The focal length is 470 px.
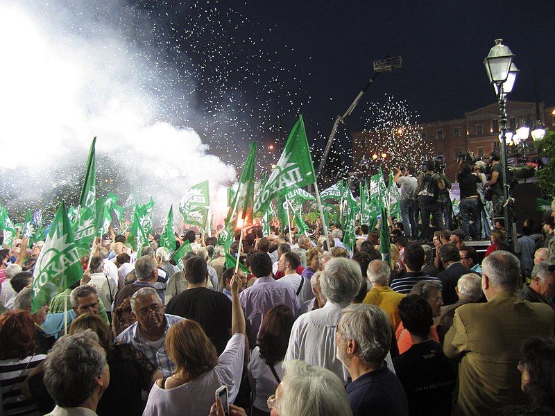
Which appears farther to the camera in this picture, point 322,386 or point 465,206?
point 465,206

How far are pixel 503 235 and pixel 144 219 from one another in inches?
413

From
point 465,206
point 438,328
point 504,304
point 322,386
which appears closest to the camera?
point 322,386

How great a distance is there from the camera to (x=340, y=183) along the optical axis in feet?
61.7

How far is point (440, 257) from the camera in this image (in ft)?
25.0

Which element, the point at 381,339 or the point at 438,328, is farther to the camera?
the point at 438,328

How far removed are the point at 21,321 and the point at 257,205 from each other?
3242 mm

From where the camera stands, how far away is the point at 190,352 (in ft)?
10.7

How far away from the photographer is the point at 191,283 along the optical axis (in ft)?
18.8

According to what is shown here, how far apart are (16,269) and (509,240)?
924 cm

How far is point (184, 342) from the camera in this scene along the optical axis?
129 inches

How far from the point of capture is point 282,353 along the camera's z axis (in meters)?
4.20

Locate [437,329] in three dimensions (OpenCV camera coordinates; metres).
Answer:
(1.55, 1.18, 4.56)

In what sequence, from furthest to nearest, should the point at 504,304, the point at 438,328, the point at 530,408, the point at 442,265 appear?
the point at 442,265 → the point at 438,328 → the point at 504,304 → the point at 530,408

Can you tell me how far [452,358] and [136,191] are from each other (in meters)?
14.2

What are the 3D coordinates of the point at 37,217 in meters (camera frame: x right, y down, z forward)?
(-12.58, 0.49, 24.72)

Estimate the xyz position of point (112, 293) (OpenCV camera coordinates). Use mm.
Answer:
(-2805, 1452, 7984)

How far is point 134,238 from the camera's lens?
12.5 meters

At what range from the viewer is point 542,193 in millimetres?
15883

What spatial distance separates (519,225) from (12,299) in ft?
47.9

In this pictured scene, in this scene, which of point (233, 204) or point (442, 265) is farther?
point (442, 265)

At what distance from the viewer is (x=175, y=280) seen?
7.55 m

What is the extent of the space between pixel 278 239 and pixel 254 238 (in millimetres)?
1606
